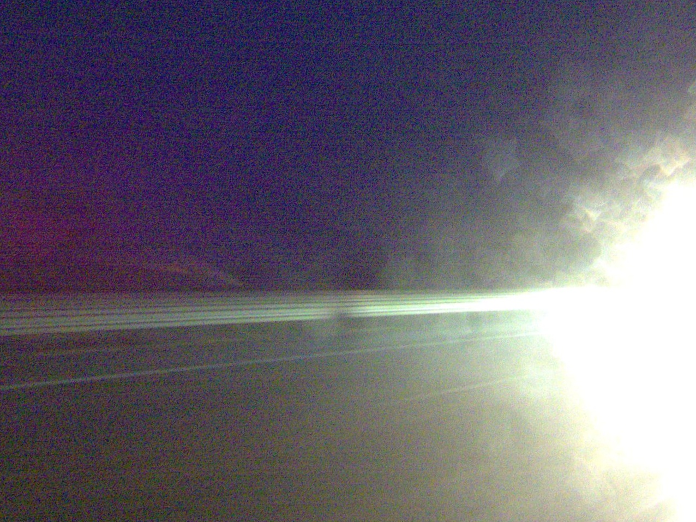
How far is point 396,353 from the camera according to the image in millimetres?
10301

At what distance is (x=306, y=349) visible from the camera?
432 inches

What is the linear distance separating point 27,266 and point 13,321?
1001mm

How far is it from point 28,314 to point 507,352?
30.2ft

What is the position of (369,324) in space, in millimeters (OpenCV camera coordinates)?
(630, 1782, 15613)

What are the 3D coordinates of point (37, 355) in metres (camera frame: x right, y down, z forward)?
(-5.82, 1.72, 10.67)

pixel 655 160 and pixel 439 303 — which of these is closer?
pixel 655 160

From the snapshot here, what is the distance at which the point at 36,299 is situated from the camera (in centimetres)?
1077

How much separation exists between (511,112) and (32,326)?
1156 centimetres

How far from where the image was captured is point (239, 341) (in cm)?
1299

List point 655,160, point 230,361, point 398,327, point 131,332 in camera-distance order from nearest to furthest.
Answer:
1. point 655,160
2. point 230,361
3. point 131,332
4. point 398,327

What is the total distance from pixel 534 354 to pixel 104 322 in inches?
340

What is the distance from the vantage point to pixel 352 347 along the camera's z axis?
11.1m

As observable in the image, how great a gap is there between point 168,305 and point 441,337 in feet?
20.4

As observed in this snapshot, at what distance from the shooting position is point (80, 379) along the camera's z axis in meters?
11.1

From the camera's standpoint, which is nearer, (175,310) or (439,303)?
(175,310)

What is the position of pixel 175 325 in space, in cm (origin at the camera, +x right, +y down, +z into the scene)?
(-377, 138, 1227)

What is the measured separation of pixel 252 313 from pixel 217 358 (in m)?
3.61

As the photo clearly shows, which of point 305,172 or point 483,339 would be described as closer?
point 305,172

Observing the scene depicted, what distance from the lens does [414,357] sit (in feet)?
32.1

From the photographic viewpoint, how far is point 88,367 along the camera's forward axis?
11200mm

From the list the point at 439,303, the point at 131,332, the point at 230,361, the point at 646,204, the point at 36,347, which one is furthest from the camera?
the point at 439,303

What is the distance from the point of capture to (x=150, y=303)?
39.2 ft
